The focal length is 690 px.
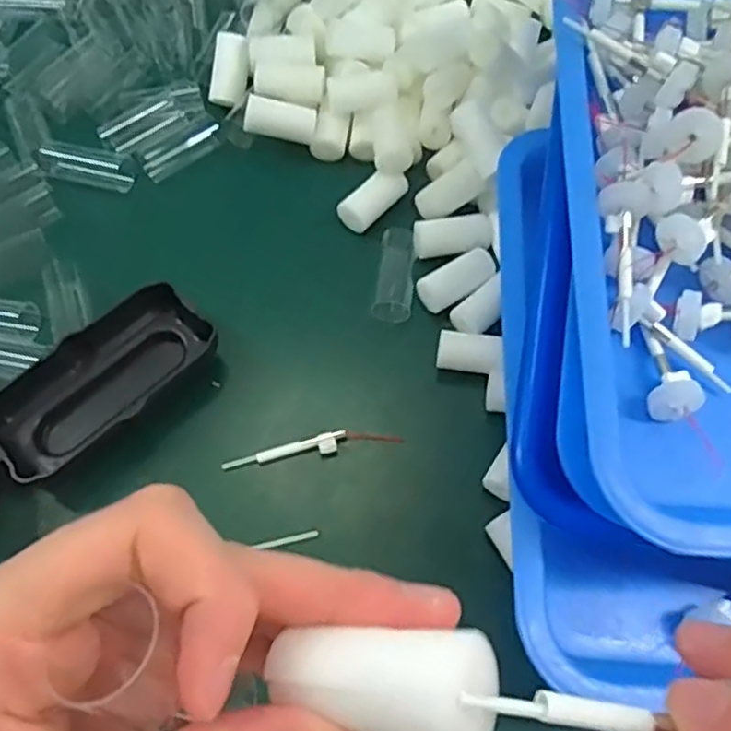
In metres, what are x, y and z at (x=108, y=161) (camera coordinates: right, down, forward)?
(-0.152, -0.120, 0.412)

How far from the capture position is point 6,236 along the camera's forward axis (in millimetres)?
385

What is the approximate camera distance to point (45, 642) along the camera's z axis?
12.3 cm

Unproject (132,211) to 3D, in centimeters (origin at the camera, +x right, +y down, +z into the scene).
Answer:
(-13.7, -9.1, 41.0)

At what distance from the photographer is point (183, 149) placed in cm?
42.2

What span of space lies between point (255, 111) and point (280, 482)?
8.50 inches

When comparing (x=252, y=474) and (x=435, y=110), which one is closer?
(x=252, y=474)

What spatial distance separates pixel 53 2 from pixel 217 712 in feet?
1.62

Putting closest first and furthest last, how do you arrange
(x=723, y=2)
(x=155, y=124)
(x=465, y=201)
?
(x=723, y=2)
(x=465, y=201)
(x=155, y=124)

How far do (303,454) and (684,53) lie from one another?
249 mm

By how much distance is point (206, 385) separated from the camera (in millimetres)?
354

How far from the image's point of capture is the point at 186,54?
1.482ft

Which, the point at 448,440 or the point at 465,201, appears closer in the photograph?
the point at 448,440

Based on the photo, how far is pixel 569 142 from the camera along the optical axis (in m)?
0.29

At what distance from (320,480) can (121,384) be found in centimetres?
11.5

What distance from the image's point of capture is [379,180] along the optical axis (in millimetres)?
394

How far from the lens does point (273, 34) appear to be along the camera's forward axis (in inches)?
16.78

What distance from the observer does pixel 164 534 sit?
0.407 ft

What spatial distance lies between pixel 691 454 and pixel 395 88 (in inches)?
10.46

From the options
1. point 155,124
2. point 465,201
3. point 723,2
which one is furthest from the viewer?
point 155,124

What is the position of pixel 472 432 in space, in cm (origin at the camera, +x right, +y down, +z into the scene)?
(5.4, 3.4, 34.4)

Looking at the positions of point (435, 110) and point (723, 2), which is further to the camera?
point (435, 110)

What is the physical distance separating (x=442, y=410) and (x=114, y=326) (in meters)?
0.17
